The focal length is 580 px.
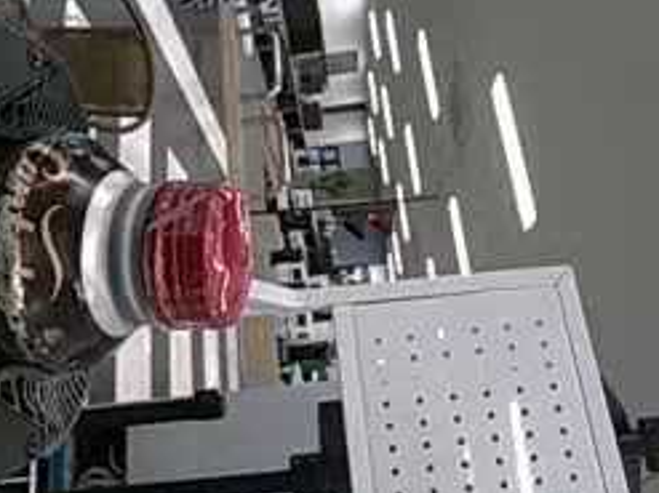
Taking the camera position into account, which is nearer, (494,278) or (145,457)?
(494,278)

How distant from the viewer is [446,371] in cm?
44.4

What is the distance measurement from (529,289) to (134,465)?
1.992 metres

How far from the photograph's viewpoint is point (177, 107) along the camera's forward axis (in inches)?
200.37

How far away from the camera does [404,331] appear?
455 millimetres

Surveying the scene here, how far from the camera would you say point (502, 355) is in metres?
0.447

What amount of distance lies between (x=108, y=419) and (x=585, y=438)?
58.48 inches

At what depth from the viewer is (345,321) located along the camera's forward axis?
458 mm

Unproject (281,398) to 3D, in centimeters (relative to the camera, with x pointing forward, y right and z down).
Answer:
(214.5, -18.2, 56.7)

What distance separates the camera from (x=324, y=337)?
30.490 feet

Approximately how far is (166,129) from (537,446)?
15.152 ft

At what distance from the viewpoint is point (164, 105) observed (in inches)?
184.73

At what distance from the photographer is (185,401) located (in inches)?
63.97

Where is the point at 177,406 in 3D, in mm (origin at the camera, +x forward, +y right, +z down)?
(1620, -435, 457)

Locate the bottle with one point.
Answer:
[49,246]

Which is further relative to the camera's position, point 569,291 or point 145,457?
point 145,457

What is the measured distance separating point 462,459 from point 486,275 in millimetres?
142
